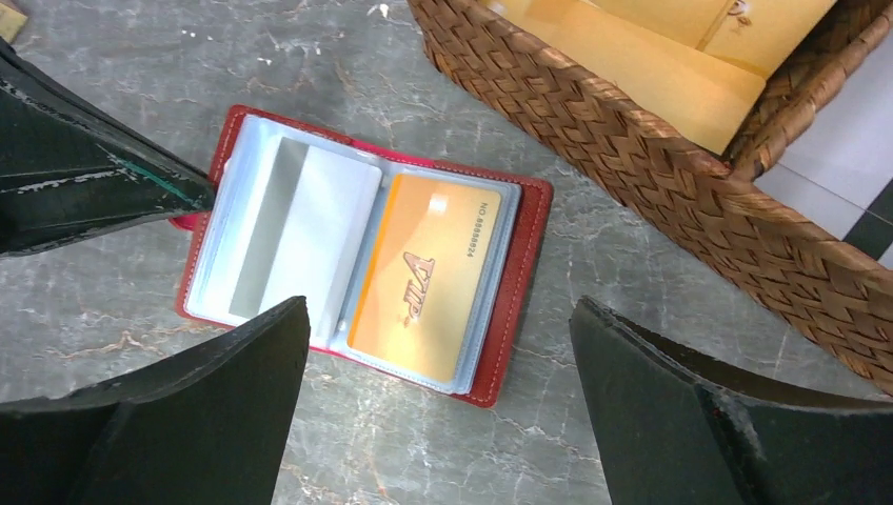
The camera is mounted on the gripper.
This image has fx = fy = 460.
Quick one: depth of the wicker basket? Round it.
~13 centimetres

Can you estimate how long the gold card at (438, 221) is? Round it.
~8 centimetres

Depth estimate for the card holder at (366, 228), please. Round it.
~21 centimetres

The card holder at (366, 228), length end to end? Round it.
~14 centimetres

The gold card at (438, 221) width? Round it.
~5 centimetres

